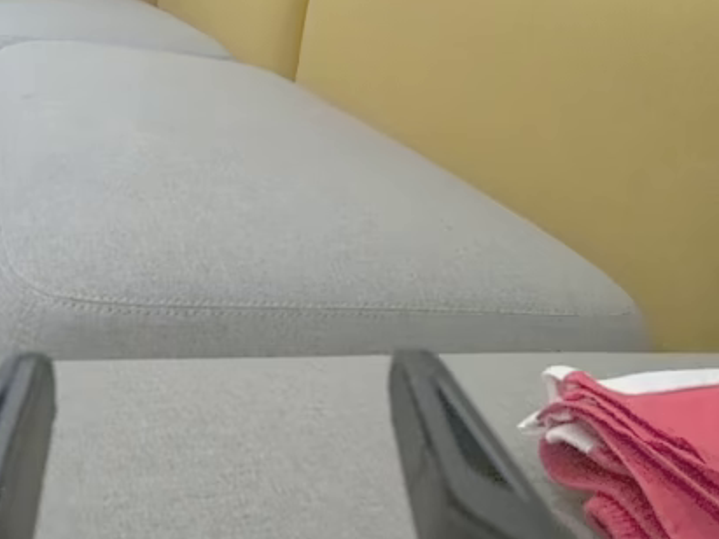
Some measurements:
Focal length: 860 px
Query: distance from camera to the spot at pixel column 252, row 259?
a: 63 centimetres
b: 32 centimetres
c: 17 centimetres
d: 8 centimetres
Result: a
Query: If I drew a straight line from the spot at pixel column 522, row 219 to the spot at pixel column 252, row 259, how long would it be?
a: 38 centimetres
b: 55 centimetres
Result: a
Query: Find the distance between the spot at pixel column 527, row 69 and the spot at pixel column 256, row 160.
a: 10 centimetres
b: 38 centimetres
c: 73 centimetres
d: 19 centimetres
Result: b
